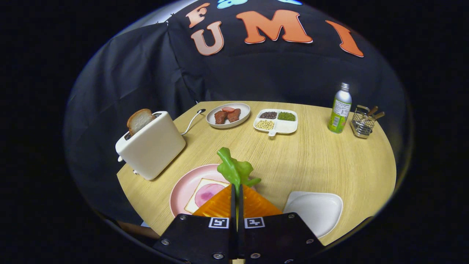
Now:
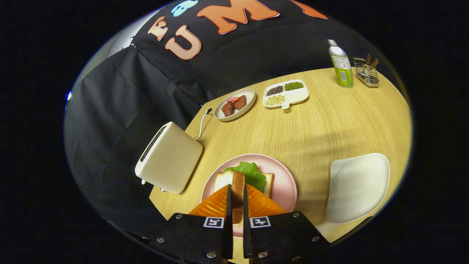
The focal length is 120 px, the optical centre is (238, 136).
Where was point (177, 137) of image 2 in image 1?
[167, 128]
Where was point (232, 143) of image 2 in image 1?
[213, 151]
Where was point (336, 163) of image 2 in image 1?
[295, 193]
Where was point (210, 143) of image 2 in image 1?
[193, 143]
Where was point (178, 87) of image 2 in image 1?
[183, 77]
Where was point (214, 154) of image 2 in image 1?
[195, 154]
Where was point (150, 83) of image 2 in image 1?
[161, 63]
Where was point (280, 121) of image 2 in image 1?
[262, 146]
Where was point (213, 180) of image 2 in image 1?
[187, 178]
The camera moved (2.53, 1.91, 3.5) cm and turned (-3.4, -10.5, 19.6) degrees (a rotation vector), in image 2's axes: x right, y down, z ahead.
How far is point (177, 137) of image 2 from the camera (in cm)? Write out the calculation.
In image 1: (167, 128)
Lens distortion: too large to triangulate
Estimated depth ≈ 33.3 cm
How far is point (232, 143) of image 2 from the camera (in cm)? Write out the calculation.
In image 1: (213, 151)
Lens distortion: small
With the camera's turn undone = (213, 151) rotated by (3.4, 10.5, -19.6) degrees = (240, 147)
Shift in x = 240 - 232 = 8 px, too small to triangulate
Estimated depth ≈ 36.5 cm
